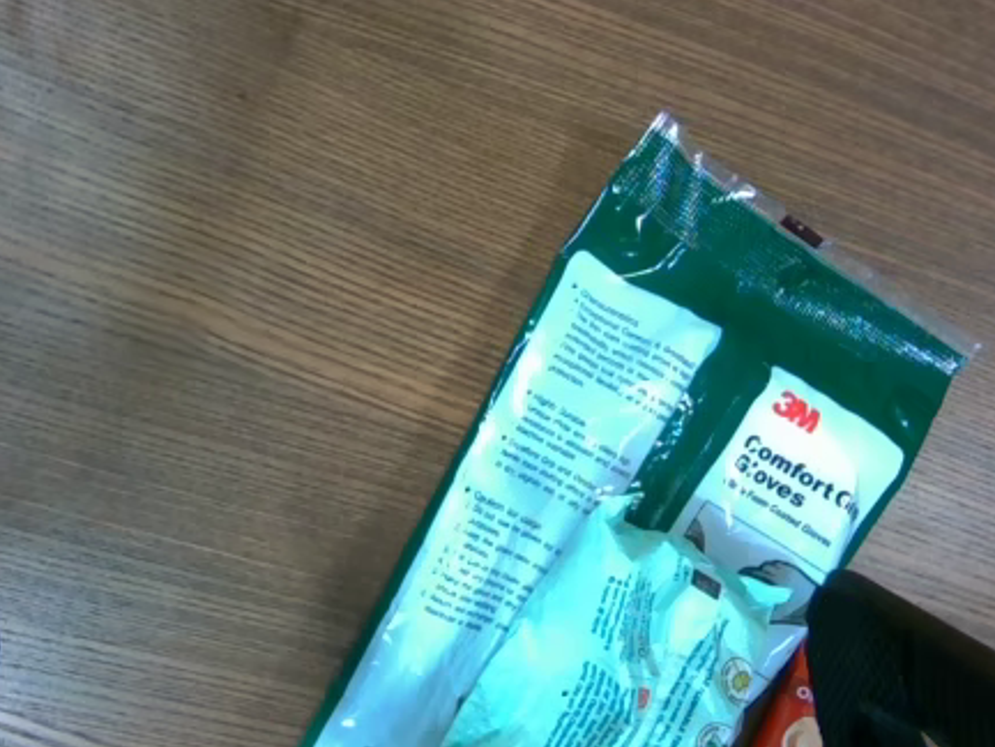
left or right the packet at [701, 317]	Right.
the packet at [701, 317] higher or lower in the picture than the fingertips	Higher.
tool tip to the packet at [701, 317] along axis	13.9 cm.
